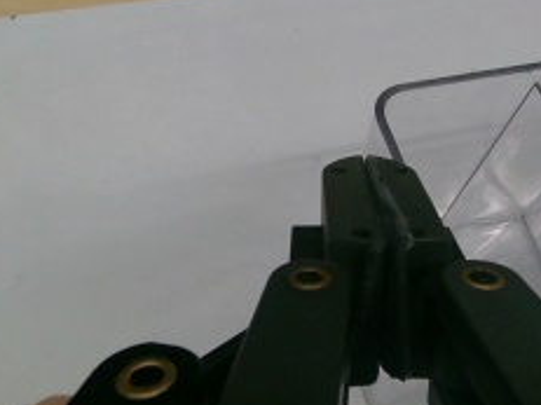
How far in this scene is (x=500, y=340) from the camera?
6.0 cm

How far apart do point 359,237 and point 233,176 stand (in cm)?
13.2

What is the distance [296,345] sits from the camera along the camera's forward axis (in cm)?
6.3

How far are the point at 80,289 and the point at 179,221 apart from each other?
0.138 ft

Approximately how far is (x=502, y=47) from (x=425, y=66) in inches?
1.72

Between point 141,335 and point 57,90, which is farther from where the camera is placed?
point 57,90

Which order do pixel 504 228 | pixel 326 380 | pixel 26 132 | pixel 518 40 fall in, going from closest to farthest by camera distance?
pixel 326 380, pixel 504 228, pixel 26 132, pixel 518 40

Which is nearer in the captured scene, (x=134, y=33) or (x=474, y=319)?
(x=474, y=319)

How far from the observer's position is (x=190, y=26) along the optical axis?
249 millimetres

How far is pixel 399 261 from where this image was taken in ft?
0.272

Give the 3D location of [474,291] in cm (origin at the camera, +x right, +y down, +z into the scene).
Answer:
(2.9, 1.3, 7.0)

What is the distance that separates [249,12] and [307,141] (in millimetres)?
81

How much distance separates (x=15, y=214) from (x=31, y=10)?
131mm

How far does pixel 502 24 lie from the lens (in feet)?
0.823

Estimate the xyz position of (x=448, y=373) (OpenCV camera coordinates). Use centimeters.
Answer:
(2.7, 2.6, 7.4)

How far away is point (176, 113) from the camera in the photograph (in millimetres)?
227

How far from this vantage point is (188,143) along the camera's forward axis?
21.9 centimetres

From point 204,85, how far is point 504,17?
0.525 feet

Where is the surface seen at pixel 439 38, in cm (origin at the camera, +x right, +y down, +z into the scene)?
(8.6, -8.3, 24.7)

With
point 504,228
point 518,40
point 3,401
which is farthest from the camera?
point 518,40

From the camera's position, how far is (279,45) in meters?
0.245

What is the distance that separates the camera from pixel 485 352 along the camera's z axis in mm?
60
